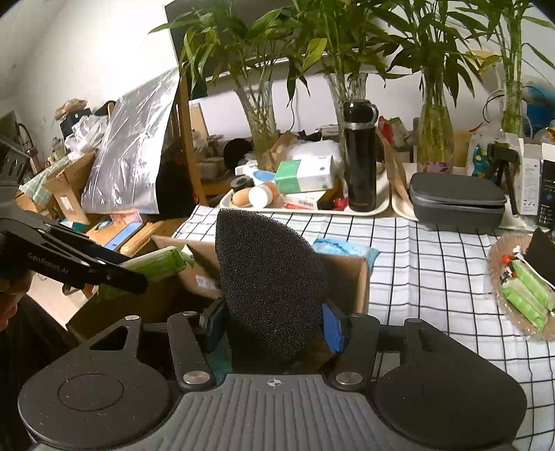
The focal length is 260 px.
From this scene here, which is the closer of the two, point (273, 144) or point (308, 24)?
point (308, 24)

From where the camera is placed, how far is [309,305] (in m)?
0.12

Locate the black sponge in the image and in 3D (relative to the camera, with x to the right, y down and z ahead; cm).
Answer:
[271, 284], at (-0.1, 2.0, 11.9)

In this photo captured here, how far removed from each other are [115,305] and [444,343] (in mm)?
305

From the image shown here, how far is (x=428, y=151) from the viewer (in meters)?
0.54

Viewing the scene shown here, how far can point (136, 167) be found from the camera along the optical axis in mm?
744

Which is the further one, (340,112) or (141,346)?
(340,112)

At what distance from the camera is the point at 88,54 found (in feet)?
3.87

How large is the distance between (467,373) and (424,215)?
45.3 cm

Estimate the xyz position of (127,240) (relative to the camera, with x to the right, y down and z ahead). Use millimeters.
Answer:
(-452, -4, 717)

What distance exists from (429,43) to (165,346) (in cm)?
66.4

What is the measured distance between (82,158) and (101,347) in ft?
3.78

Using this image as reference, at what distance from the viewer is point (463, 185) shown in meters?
0.42

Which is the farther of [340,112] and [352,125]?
[340,112]

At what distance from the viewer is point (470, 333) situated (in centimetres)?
26.4

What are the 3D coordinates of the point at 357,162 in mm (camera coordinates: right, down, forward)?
(167, -158, 488)

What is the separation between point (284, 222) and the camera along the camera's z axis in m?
0.57

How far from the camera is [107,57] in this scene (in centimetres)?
116.6
